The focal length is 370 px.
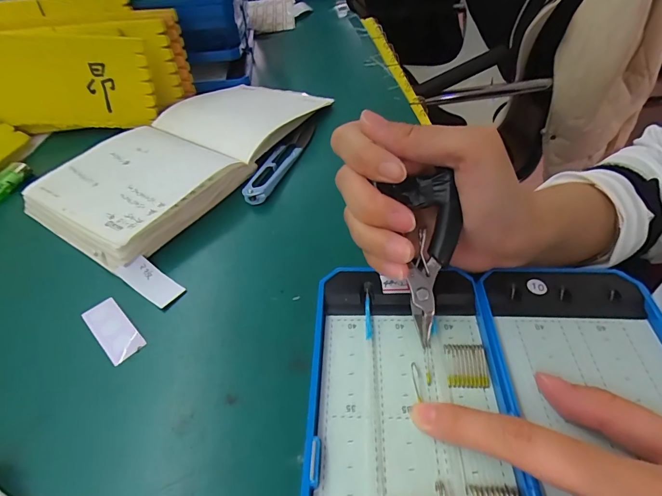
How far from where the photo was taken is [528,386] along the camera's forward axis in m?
0.17

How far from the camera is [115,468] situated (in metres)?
0.16

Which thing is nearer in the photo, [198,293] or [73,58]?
[198,293]

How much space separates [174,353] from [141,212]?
103 mm

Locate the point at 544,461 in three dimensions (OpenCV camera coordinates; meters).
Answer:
(0.075, 0.075, 0.129)

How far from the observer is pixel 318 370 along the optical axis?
0.18 metres

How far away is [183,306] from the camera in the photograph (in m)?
0.22

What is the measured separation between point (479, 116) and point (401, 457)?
906mm

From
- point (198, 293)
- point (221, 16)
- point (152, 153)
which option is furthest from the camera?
point (221, 16)

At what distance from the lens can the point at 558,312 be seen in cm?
19.7

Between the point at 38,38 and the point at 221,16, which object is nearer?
the point at 38,38

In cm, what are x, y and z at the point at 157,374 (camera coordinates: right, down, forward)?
(-9.0, 6.6, 19.1)

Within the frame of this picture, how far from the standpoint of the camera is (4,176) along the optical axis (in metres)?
0.30

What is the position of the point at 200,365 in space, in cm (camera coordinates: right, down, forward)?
(-6.9, 6.2, 19.3)

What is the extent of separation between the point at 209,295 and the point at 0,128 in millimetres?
297

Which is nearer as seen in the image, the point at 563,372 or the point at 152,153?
the point at 563,372

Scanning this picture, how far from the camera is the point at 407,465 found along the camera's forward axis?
6.05 inches

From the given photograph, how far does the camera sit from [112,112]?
0.35 m

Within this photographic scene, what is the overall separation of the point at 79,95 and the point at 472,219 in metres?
0.37

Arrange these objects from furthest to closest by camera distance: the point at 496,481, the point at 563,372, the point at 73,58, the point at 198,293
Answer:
the point at 73,58, the point at 198,293, the point at 563,372, the point at 496,481

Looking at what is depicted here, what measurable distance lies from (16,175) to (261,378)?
0.952 feet

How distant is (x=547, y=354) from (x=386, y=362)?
8.0cm

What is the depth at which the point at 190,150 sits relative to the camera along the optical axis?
314 mm
